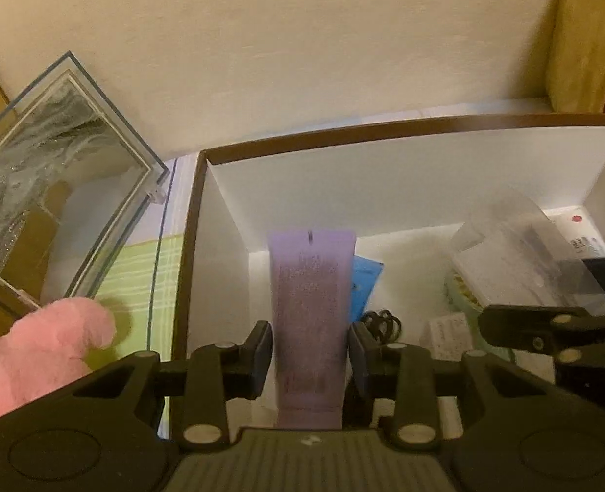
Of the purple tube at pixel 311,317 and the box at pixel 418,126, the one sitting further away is the box.
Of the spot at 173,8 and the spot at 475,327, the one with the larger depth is the spot at 173,8.
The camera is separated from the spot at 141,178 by 34.8 cm.
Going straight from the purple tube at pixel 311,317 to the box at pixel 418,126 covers 13.9 cm.
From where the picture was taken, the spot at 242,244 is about 28.9 cm away.
